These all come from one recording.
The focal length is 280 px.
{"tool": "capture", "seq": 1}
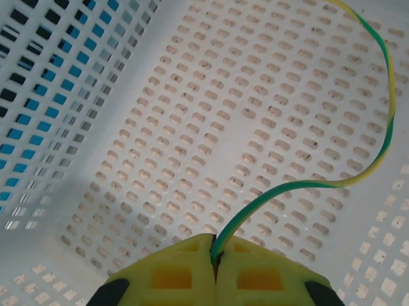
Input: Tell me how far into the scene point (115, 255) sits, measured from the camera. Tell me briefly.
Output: Roughly 0.209 metres.
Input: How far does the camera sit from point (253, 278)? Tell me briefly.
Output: Close to 0.073 metres.
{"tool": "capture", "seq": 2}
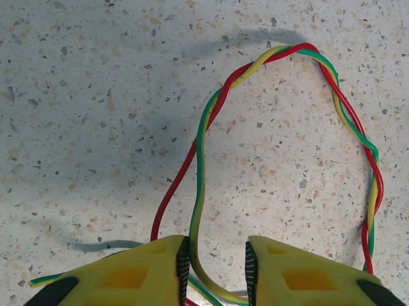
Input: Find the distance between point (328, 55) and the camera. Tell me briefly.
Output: Looks like 0.142 metres.
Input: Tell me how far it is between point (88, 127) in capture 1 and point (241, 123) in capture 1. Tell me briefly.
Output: Straight line: 0.116 metres.
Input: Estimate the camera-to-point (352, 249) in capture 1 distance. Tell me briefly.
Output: 0.173 metres, roughly.
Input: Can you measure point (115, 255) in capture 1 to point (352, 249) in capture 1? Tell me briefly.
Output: Straight line: 0.165 metres.
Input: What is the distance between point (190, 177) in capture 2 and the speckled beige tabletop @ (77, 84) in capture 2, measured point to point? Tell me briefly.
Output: Somewhere around 0.066 metres.
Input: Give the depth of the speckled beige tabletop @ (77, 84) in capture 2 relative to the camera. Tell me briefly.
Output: It's about 0.123 metres away.
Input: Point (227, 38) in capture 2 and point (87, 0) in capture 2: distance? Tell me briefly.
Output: 0.065 metres or so.
